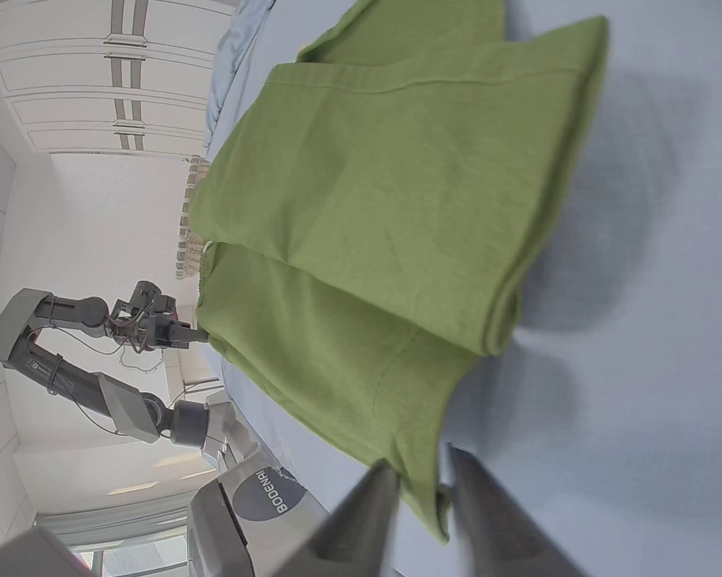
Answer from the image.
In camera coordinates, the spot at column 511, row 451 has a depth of 7.2 centimeters.
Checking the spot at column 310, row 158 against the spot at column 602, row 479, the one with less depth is the spot at column 602, row 479.
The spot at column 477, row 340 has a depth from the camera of 6.8 centimeters.
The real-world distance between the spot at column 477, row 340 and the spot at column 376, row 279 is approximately 4.3 centimeters.
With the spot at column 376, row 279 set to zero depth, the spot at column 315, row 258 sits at 3.5 centimeters.
